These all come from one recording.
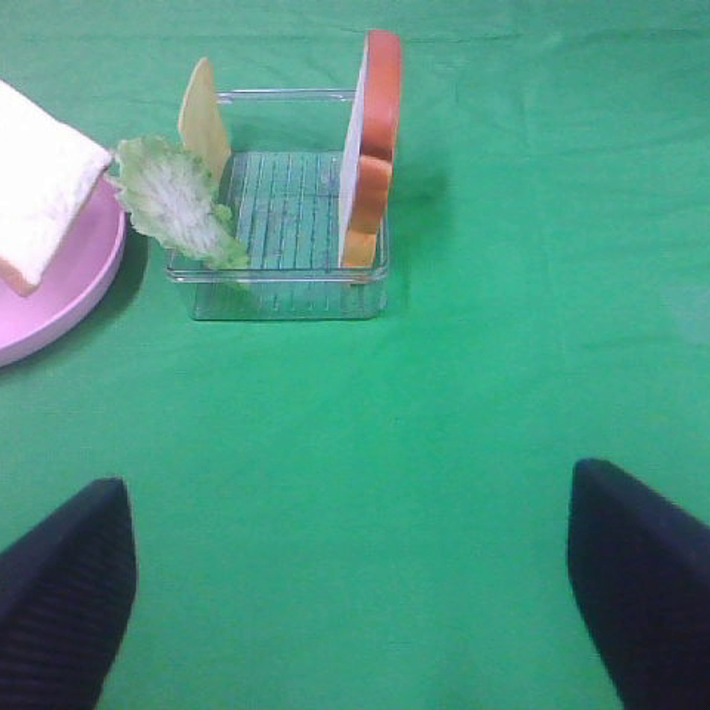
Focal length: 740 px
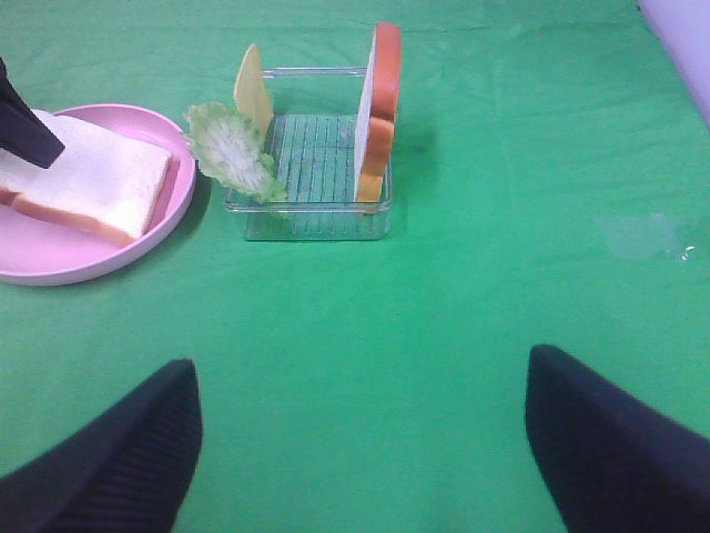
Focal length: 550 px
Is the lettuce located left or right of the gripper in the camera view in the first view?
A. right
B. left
B.
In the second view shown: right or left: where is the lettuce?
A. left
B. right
A.
